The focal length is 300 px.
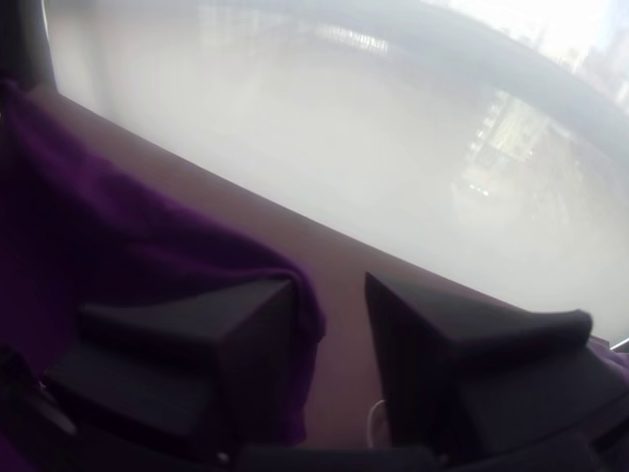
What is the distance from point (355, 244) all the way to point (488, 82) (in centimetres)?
21.6

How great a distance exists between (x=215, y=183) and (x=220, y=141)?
11.7 cm

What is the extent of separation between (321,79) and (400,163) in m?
0.14

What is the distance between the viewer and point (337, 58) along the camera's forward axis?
291 mm

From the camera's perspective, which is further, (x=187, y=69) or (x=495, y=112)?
(x=187, y=69)

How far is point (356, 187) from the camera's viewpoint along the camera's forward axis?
0.35 metres

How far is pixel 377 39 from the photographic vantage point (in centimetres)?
25.7

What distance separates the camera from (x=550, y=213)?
292 mm

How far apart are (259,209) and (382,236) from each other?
13.6 cm

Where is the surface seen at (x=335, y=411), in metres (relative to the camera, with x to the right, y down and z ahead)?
(0.013, 0.136, 0.203)

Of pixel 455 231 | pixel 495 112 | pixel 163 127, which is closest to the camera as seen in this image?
pixel 495 112

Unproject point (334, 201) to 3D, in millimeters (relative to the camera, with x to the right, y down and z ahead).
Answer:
(23, -41, 355)

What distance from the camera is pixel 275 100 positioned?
35.4 centimetres

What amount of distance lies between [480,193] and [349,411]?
10.96 inches

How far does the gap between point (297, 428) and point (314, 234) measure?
0.18m

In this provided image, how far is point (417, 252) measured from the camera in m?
0.30

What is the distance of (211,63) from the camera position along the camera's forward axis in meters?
0.36

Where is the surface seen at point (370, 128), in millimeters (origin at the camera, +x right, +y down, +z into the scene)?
(64, -124, 326)

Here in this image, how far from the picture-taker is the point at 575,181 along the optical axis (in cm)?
25.2

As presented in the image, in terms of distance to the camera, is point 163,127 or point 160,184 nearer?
point 160,184

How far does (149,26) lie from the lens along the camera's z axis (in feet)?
1.20

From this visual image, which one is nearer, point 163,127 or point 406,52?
point 406,52

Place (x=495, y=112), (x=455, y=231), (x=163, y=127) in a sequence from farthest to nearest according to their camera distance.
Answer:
(x=163, y=127)
(x=455, y=231)
(x=495, y=112)
